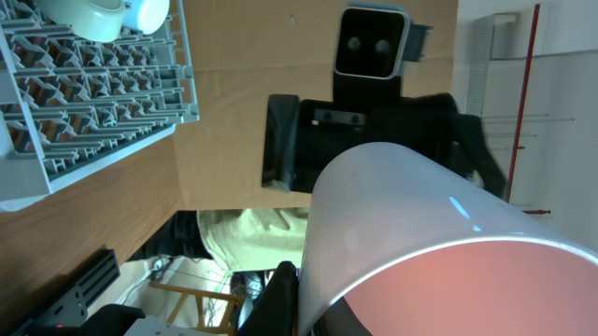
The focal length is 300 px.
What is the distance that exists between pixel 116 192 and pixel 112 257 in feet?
0.42

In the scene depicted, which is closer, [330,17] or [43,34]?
[43,34]

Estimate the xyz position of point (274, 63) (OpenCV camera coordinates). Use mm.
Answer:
(-69, -271, 785)

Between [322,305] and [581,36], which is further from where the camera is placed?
[581,36]

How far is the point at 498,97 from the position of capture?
114.13 inches

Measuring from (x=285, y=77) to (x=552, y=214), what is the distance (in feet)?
11.37

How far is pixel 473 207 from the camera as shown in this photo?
63mm

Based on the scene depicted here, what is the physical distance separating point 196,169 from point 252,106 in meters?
0.25

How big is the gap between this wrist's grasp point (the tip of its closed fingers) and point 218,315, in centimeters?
256.3

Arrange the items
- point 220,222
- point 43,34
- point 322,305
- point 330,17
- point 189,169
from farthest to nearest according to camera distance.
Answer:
point 220,222
point 189,169
point 330,17
point 43,34
point 322,305

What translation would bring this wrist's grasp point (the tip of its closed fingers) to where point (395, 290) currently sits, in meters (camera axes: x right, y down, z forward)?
(0.037, 0.013, 0.019)

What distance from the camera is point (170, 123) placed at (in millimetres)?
783

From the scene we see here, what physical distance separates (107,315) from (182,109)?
0.53 m

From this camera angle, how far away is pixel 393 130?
0.670 ft

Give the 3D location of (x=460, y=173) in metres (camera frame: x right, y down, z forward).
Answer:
(0.100, 0.003, 0.190)

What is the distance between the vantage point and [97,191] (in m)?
0.57

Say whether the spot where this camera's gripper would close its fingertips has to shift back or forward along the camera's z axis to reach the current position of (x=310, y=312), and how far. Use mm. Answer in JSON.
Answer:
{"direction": "back", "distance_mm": 31}

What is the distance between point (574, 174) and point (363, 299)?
12.189ft

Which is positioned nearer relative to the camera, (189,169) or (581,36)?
(189,169)

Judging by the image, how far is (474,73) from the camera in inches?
119.42

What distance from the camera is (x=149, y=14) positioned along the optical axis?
582 millimetres

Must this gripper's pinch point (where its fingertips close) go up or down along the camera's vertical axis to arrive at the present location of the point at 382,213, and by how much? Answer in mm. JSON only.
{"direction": "up", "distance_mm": 24}

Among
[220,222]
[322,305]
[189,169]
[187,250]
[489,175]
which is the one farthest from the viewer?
[187,250]

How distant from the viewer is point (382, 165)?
0.311 feet

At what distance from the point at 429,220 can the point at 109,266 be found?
2.198 ft

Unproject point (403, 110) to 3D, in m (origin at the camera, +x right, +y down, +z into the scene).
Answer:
(0.067, -0.038, 0.199)

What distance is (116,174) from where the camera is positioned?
0.63m
